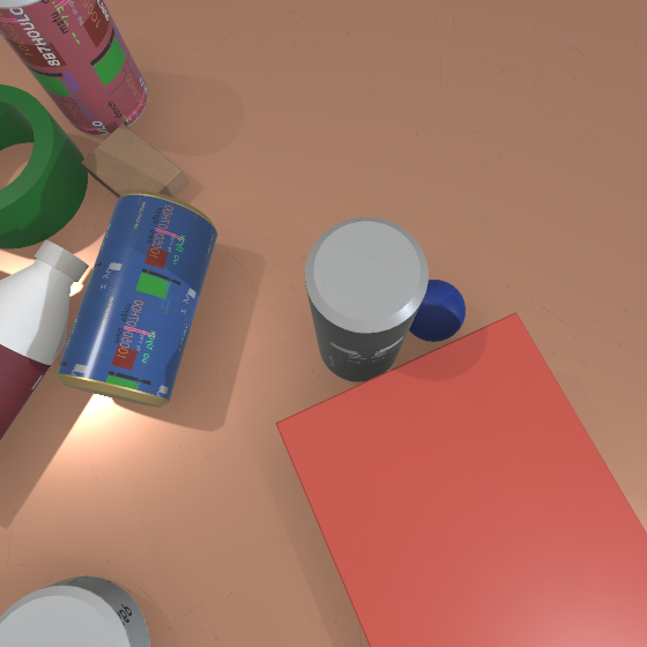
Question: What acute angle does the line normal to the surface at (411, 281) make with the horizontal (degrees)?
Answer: Approximately 89 deg.

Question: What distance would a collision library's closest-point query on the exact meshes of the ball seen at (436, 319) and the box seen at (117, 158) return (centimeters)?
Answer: Approximately 18.2 cm.

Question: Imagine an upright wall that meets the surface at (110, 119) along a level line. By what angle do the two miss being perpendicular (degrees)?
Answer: Approximately 90 deg.

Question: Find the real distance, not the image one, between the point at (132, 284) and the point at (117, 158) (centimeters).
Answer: Approximately 12.8 cm.

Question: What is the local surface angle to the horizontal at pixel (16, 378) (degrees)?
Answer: Approximately 70 deg.

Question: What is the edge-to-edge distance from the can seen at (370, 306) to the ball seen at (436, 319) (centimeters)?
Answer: Approximately 0.4 cm.

